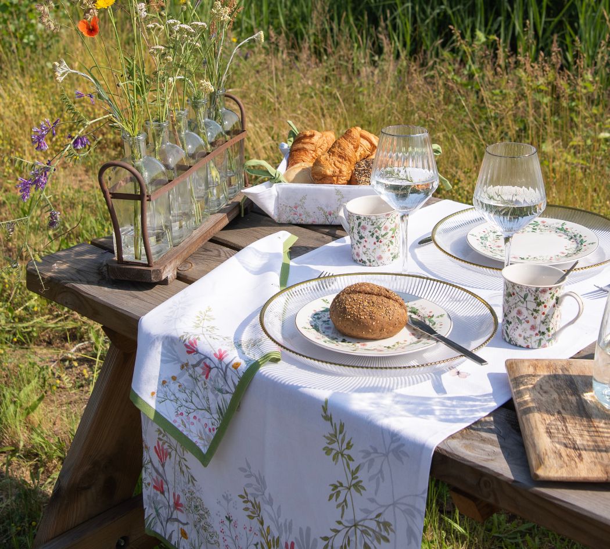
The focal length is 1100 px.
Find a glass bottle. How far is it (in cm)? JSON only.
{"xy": [133, 206], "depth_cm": 171.8}
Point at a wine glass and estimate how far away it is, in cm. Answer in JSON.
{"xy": [405, 172], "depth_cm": 160.5}
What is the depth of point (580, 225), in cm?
179.8
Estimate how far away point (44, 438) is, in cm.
238.4
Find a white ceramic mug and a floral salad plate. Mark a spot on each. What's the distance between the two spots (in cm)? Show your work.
White ceramic mug: pixel (534, 305), depth ≈ 142.4 cm
Floral salad plate: pixel (387, 346), depth ≈ 142.7 cm
Difference across the image ≈ 19.7 cm
Depth difference = 142.7 - 142.4 = 0.3 cm
Distance = √(difference across the image² + depth difference²) = √(19.7² + 0.3²) = 19.7 cm
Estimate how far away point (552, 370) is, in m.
1.36
